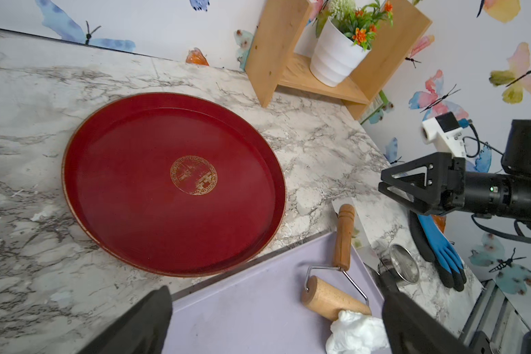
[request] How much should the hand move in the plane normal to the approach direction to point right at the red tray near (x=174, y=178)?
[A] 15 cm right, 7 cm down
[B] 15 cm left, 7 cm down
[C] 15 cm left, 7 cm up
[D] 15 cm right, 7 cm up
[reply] B
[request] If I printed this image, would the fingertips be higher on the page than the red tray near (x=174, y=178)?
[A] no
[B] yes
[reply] A
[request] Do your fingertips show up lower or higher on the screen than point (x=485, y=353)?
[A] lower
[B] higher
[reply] B
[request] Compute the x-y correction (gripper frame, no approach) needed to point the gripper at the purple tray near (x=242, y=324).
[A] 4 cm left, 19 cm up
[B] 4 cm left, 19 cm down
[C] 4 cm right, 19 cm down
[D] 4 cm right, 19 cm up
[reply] B
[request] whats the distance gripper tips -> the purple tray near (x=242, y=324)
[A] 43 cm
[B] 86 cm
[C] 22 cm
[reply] C
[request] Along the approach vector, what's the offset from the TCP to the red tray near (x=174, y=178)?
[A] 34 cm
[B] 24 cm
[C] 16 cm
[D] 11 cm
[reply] B
